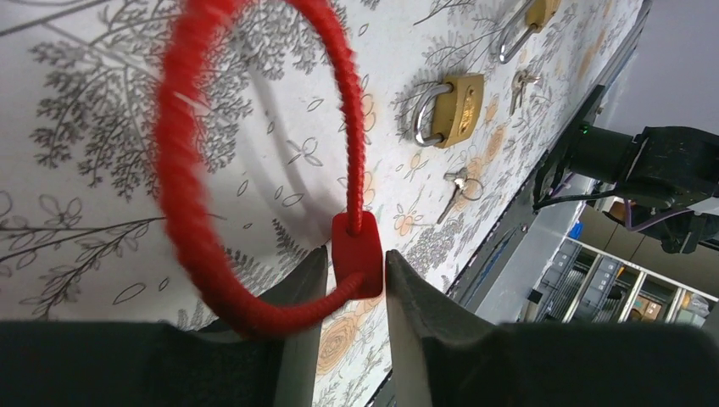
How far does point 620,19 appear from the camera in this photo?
1.493 feet

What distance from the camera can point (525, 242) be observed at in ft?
1.73

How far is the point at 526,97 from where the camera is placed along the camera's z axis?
295mm

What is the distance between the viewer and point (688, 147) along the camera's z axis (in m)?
0.39

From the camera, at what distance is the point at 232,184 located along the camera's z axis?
11.4 cm

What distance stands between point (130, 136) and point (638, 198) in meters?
0.50

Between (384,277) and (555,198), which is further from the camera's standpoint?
(555,198)

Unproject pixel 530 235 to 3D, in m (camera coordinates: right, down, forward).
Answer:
(0.249, 0.041, 0.535)

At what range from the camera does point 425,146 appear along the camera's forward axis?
0.19m

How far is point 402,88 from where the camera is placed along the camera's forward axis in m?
0.16

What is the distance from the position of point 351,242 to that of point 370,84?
2.48 inches

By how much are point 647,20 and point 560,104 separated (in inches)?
14.90

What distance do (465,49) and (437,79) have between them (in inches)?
1.08

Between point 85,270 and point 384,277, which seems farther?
point 384,277

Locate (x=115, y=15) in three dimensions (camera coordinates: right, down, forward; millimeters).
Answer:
(-52, -40, 76)

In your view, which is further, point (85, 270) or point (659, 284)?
point (659, 284)

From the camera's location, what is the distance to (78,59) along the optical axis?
7.4cm

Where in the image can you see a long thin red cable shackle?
[182, 170]
